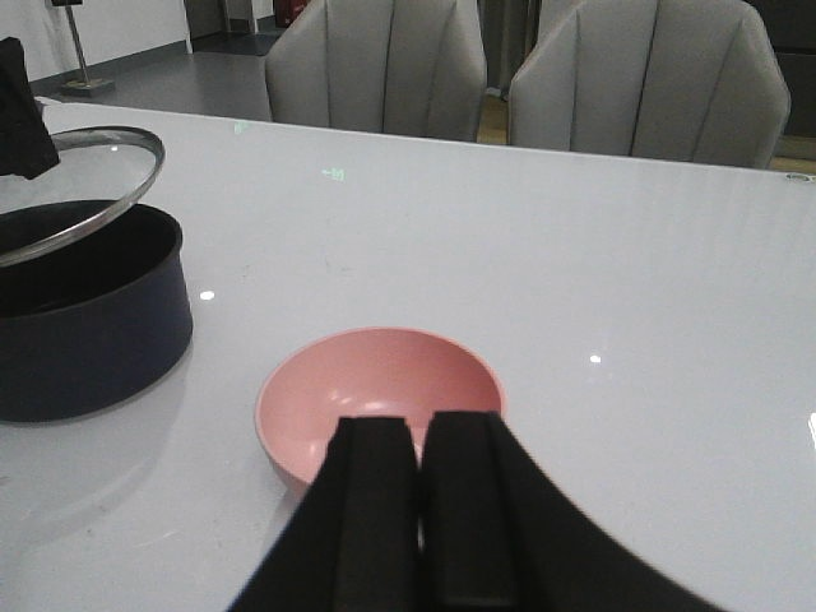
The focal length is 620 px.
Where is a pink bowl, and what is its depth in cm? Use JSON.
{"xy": [372, 370], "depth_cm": 40.1}
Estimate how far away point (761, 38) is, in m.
1.025
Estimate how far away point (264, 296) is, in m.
0.545
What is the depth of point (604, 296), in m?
0.541
